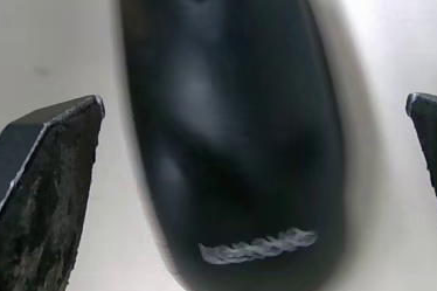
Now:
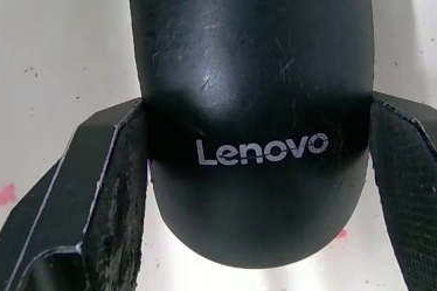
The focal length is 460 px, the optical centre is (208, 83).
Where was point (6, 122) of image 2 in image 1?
hidden
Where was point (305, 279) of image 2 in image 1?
out of view
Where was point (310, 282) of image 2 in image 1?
out of view
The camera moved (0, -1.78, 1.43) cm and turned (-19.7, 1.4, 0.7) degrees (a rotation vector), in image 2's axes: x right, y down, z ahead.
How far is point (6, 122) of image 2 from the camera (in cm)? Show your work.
In image 1: hidden, so can't triangulate
Depth: about 12.8 cm
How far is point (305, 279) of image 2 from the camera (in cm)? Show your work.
In image 1: out of view, so can't triangulate
Depth: about 13.0 cm
